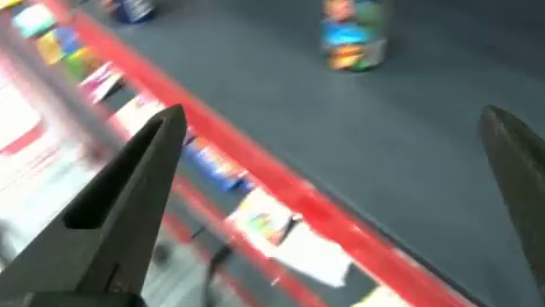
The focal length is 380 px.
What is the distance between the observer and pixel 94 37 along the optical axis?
1.797 ft

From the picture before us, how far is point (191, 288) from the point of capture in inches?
50.82

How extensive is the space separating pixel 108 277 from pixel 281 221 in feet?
2.29

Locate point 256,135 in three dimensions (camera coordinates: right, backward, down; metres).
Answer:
(-0.016, -0.402, -0.019)

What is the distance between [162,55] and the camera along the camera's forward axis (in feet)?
1.61

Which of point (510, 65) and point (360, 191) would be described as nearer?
point (360, 191)

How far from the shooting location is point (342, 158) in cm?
37.8

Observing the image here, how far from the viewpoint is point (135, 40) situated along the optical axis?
515 millimetres

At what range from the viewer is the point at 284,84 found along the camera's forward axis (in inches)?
17.49

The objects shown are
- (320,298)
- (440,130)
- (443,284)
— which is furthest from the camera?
(320,298)

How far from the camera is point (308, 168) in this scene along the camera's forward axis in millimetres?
373

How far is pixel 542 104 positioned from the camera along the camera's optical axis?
0.40 m

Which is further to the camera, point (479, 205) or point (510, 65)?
point (510, 65)

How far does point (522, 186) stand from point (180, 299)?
4.343 ft

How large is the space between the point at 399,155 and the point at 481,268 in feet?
0.40

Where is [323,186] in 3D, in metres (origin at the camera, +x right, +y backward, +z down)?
(0.049, -0.360, 0.031)

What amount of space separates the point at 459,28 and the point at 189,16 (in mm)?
364

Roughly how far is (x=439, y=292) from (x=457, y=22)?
0.34 meters

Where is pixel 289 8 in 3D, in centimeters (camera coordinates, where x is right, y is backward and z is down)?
(2.6, -53.1, -20.5)

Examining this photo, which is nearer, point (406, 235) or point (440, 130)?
point (406, 235)

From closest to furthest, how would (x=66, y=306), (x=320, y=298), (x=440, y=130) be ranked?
(x=66, y=306) < (x=440, y=130) < (x=320, y=298)

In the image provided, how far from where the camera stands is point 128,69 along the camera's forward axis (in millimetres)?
513

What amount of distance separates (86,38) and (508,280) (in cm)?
58.9
